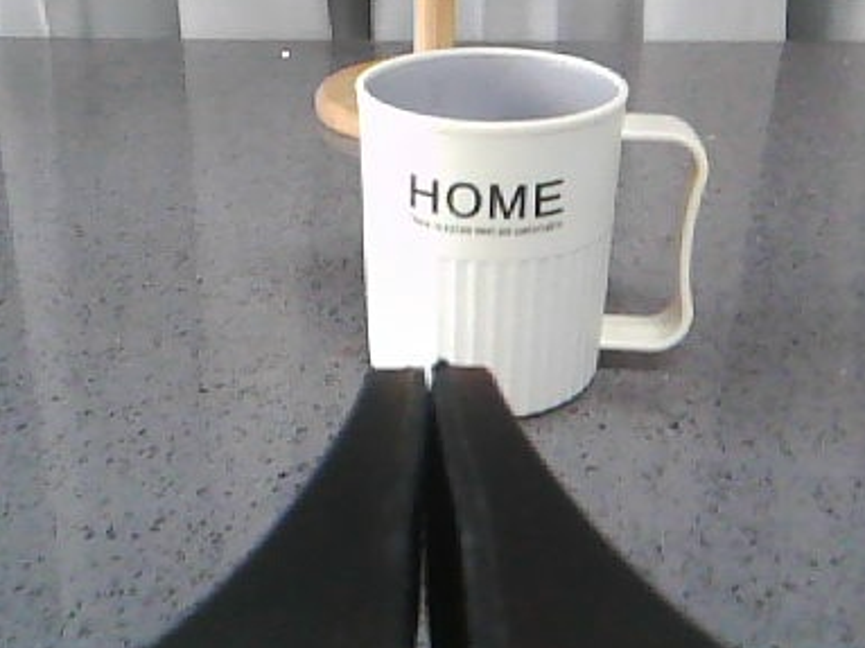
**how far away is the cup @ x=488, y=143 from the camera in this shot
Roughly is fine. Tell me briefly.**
I'd say 30 centimetres.

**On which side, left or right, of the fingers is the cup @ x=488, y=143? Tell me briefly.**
It's right for the cup @ x=488, y=143.

